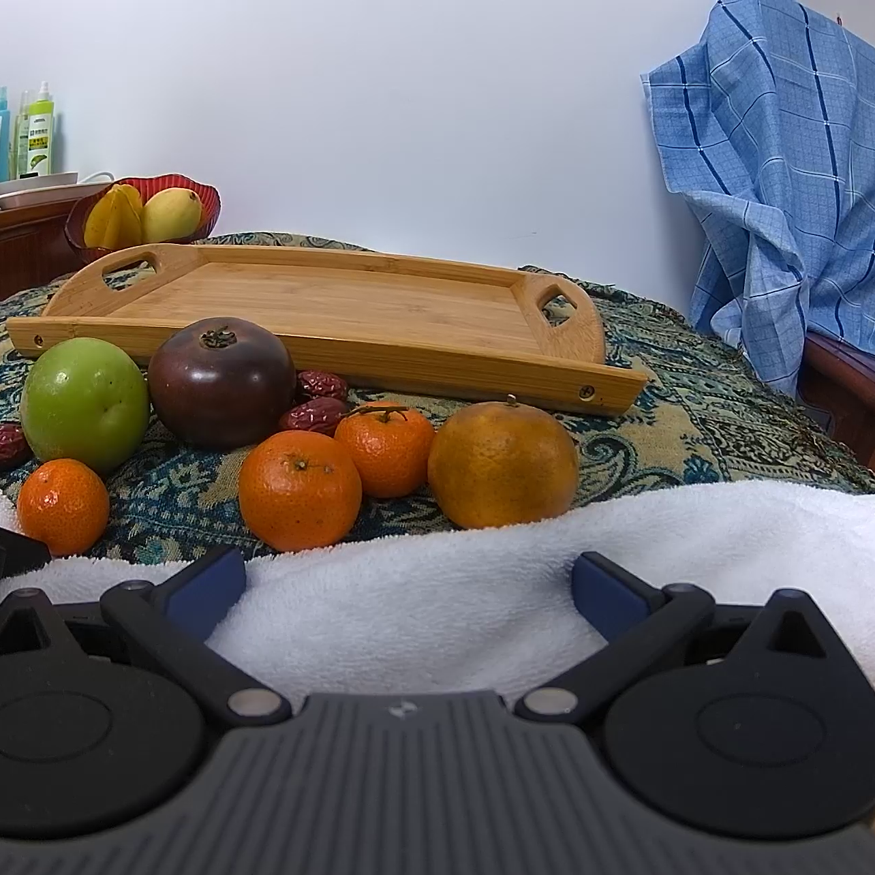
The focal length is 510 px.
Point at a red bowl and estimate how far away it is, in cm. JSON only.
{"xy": [79, 229], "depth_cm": 52.7}
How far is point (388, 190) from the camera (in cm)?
73.4
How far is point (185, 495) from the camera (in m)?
0.18
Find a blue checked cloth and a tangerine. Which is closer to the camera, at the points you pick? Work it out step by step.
Blue checked cloth: pixel (791, 136), depth ≈ 48.0 cm
Tangerine: pixel (299, 487), depth ≈ 15.4 cm
Comparison: 15.4 < 48.0
Answer: tangerine
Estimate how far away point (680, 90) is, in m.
0.57
